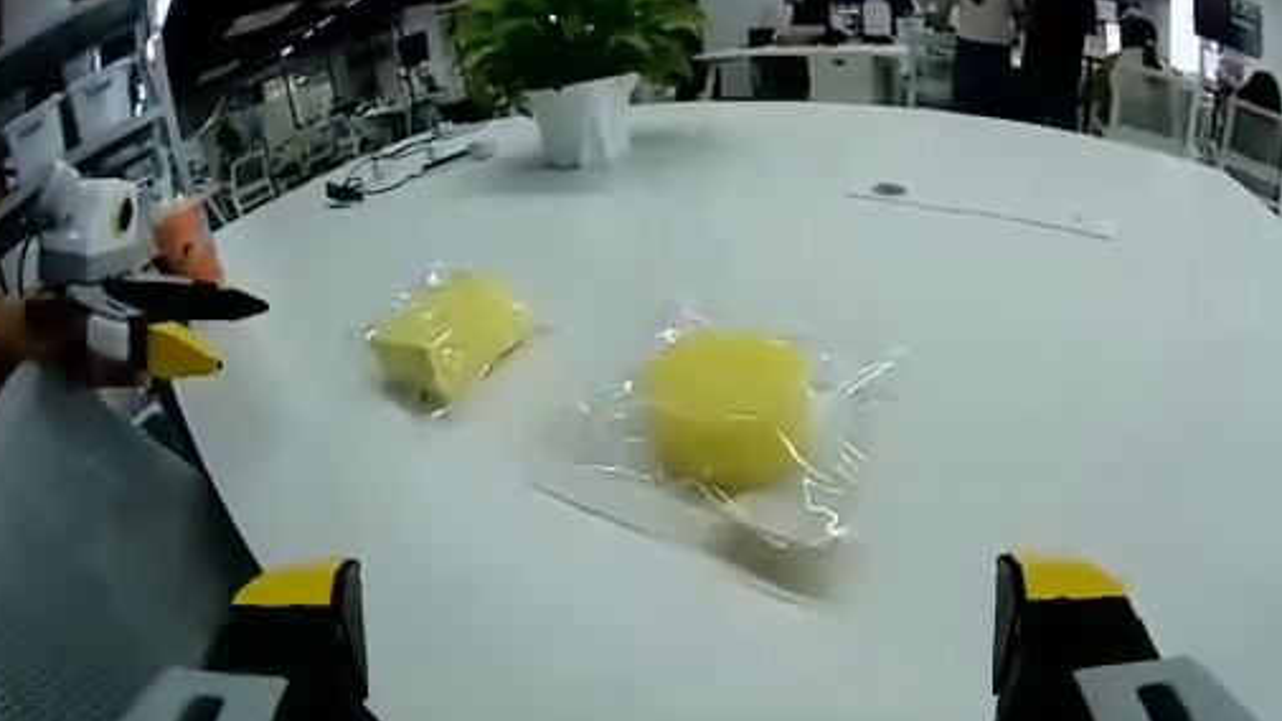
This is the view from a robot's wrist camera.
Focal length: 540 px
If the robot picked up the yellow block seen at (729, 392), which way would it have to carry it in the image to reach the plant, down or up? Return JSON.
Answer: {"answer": "up"}
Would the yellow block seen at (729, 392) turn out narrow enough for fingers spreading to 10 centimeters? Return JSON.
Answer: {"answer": true}
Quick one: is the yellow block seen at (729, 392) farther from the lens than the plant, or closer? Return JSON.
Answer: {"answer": "closer"}
